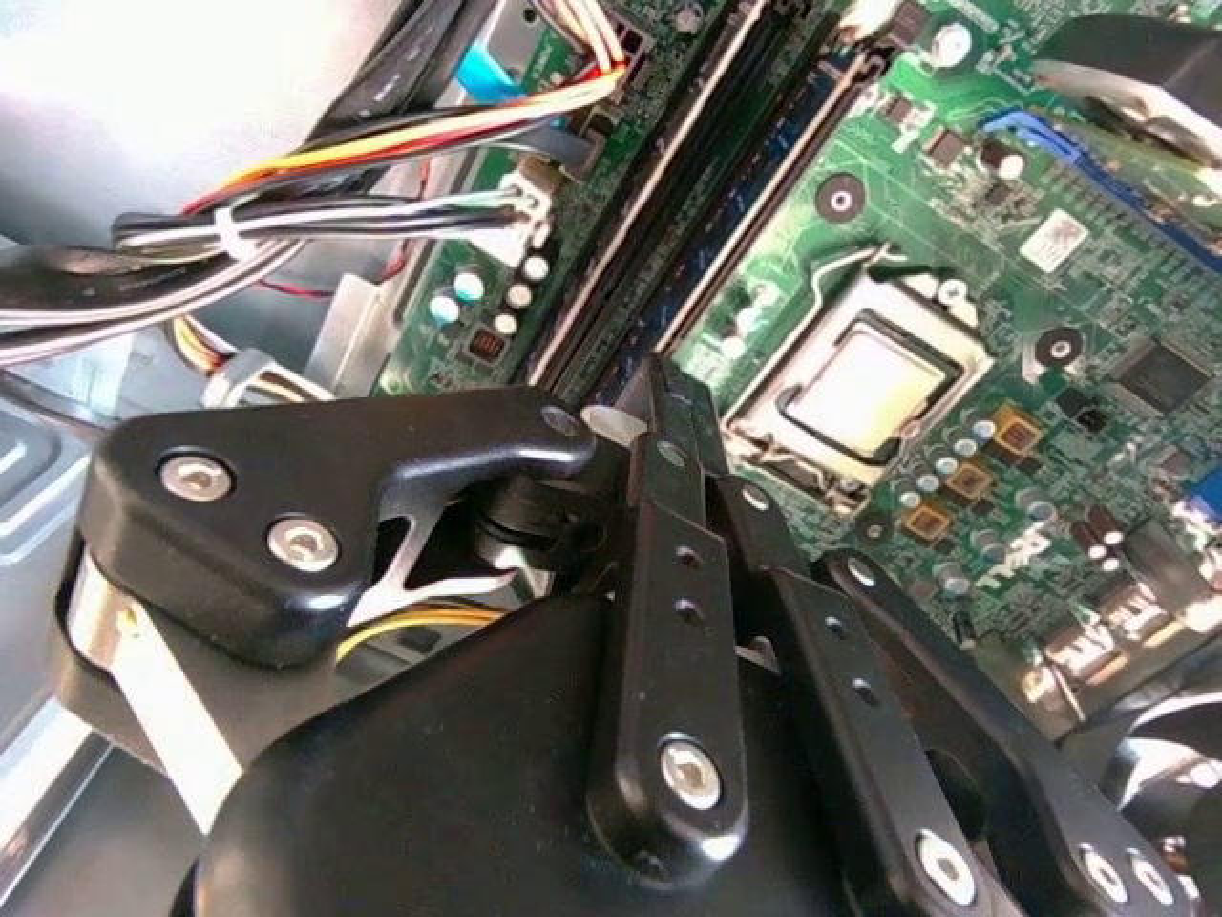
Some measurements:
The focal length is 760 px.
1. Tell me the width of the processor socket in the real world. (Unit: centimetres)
About 6.3 centimetres, judging by the image.
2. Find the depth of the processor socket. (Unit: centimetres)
I'd say 20.4 centimetres.
